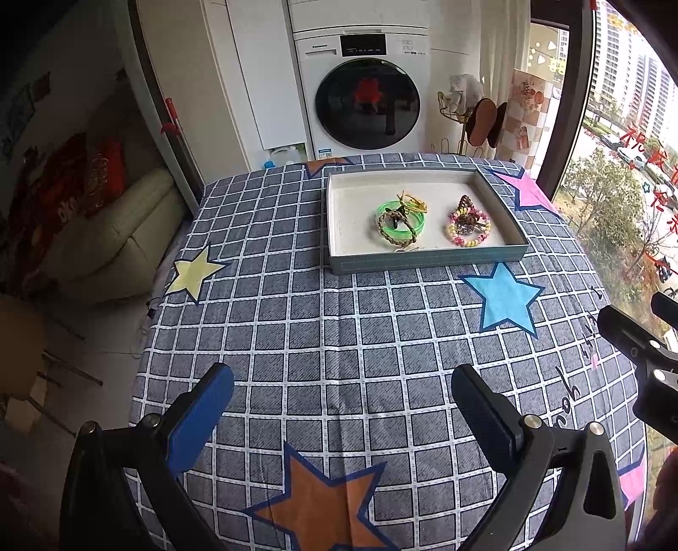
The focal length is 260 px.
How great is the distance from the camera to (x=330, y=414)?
25.2 centimetres

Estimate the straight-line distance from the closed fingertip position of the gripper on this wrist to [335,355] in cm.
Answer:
16.3

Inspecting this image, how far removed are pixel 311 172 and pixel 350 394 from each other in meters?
0.448

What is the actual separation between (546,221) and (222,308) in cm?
59.7

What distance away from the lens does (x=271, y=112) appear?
1056 millimetres

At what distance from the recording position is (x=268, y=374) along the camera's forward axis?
0.930 feet

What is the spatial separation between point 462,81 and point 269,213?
43.37 inches

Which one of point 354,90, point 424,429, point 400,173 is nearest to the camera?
point 424,429

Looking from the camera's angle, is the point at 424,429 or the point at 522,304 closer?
the point at 424,429

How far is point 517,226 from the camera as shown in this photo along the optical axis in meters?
0.336

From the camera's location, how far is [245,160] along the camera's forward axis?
968 millimetres

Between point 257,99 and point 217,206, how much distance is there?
2.988 ft

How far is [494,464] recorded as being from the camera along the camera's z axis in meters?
0.064

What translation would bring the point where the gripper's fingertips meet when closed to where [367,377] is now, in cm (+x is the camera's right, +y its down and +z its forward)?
(2.8, 6.0, 14.0)

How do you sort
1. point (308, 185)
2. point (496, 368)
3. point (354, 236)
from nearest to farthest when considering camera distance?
point (496, 368) < point (354, 236) < point (308, 185)

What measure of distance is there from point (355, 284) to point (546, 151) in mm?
1171

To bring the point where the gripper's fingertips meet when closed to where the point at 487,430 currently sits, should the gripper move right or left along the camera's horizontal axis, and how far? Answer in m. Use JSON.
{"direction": "right", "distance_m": 0.053}

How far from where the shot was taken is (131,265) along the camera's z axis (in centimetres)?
80.8

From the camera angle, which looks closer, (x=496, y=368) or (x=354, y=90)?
(x=496, y=368)

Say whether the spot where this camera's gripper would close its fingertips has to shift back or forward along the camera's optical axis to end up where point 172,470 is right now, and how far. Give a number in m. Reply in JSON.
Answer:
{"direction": "back", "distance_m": 0.078}

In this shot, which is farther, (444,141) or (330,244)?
(444,141)

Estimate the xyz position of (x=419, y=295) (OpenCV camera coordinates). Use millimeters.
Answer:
(98, 7, 323)

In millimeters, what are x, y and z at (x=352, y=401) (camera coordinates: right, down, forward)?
(11, 117, 258)

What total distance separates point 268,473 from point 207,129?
1.122m

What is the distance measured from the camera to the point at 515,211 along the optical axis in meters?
0.400

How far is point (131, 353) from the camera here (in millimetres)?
907

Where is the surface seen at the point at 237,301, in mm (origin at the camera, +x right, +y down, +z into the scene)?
(-146, 16, 347)
